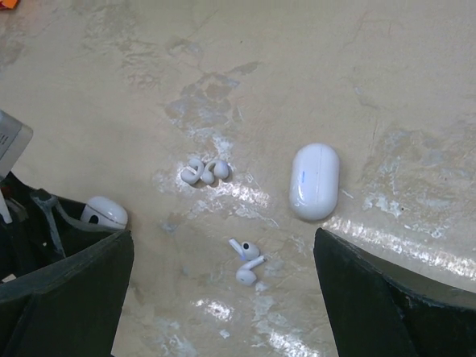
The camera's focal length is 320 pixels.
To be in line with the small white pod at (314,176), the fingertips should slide 3.0 in right.
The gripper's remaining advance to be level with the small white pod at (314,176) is 4.0 in.
